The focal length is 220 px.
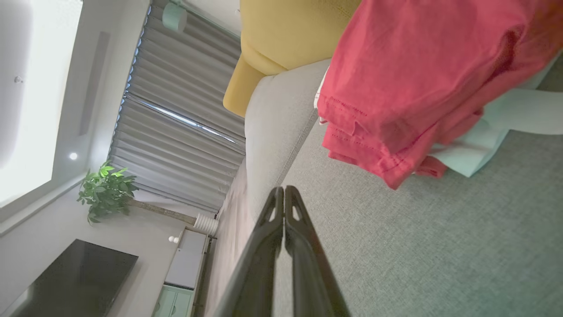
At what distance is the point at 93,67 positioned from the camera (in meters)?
2.728

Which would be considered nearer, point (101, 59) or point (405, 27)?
point (405, 27)

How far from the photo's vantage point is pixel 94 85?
290.9 cm

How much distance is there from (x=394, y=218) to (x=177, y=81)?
376.2 centimetres

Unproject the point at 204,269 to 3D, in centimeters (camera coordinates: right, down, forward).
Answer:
(-109.4, 131.5, 303.2)

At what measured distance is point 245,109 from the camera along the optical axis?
271.4 cm

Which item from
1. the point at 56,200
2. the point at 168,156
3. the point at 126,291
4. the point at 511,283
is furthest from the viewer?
the point at 168,156

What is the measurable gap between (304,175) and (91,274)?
2.874 meters

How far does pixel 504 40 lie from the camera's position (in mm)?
100

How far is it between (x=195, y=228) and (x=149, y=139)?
1666 mm

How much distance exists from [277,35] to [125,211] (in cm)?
344.2

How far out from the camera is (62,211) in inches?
104.90

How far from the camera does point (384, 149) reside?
14.7cm

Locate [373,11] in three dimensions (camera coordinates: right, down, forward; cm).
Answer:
(7.4, -13.4, 17.3)

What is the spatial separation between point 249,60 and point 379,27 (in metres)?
2.177

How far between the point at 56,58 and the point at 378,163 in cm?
343.2

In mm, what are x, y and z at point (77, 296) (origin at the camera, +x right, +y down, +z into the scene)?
(-1906, 1124, 1916)

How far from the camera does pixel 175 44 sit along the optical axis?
3.038m

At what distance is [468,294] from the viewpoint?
112mm

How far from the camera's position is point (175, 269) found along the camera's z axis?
7.790 feet

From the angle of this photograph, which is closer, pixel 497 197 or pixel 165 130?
pixel 497 197

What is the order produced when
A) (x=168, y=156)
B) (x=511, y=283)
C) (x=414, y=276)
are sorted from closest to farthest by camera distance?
(x=511, y=283), (x=414, y=276), (x=168, y=156)

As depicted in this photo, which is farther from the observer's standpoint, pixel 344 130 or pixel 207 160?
pixel 207 160
